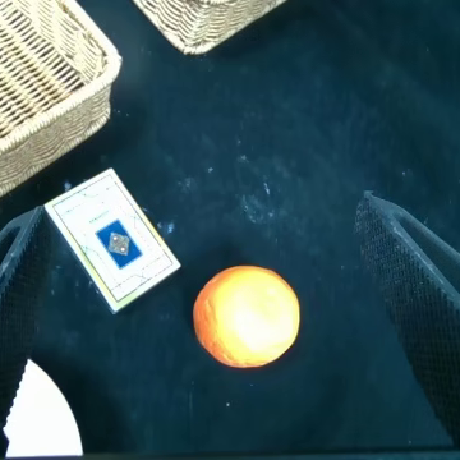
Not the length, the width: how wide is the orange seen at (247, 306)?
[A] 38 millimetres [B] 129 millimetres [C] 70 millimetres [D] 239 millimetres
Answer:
[C] 70 millimetres
